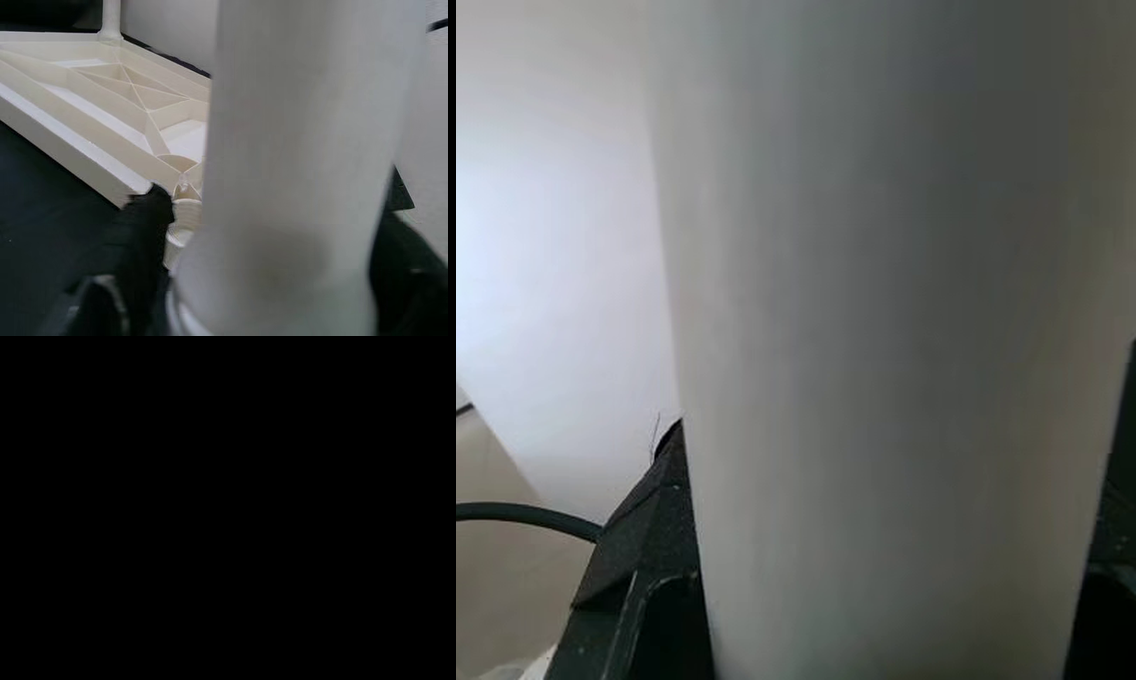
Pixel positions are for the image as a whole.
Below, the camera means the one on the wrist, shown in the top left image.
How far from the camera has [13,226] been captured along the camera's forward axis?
21.7 centimetres

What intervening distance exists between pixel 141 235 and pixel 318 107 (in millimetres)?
51

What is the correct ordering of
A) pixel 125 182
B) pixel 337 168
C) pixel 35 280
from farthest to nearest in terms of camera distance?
pixel 125 182 → pixel 35 280 → pixel 337 168

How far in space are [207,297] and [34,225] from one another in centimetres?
21.4

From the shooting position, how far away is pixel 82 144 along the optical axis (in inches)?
10.96

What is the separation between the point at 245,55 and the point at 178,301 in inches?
2.33

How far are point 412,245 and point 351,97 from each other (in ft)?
0.119

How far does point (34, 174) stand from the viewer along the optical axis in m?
0.267

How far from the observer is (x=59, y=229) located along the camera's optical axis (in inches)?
8.82

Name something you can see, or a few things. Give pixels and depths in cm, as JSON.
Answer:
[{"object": "leg", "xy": [301, 141], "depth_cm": 5.8}]

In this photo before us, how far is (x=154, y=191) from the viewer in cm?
9.6

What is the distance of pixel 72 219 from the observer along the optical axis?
0.235m

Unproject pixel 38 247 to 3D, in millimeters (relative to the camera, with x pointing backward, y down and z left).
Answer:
(-207, 56, 138)

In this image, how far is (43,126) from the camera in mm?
271

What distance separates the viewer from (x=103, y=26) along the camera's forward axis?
0.572 metres

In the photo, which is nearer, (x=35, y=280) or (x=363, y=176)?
(x=363, y=176)

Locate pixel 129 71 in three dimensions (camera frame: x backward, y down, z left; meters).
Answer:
(-0.470, -0.165, 0.161)

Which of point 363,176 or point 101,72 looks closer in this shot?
point 363,176
